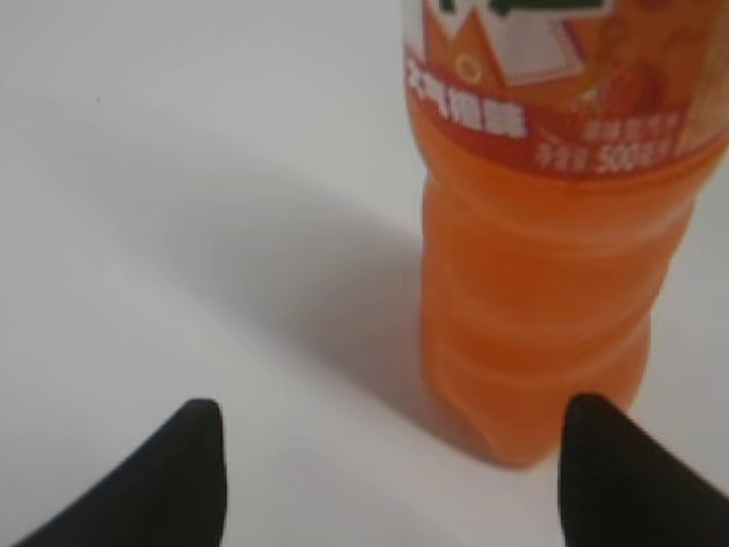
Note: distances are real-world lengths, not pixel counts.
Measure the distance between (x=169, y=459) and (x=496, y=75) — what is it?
0.232ft

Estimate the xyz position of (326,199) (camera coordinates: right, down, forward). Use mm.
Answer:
(-13, -26, 261)

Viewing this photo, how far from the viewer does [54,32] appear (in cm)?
34.2

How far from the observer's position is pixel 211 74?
1.020 ft

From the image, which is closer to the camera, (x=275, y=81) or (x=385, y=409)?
(x=385, y=409)

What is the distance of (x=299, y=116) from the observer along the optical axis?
29.0 cm

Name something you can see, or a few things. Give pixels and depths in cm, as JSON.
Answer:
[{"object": "bottle", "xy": [570, 199], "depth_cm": 12.3}, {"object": "desk", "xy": [120, 169], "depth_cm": 28.0}]

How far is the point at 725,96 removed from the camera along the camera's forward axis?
112 millimetres

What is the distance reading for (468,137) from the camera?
122 millimetres

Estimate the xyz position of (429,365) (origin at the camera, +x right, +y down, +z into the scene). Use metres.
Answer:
(0.017, 0.025, 0.201)

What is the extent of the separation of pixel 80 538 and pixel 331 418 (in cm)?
12.9

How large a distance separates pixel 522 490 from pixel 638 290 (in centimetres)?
6.7

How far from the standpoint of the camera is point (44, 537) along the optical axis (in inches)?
3.26

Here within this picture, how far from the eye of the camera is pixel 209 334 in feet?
0.753

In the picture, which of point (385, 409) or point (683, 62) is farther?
point (385, 409)

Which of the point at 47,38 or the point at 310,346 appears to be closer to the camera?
the point at 310,346

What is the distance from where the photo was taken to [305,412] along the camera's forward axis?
0.691 ft

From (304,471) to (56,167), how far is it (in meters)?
0.161
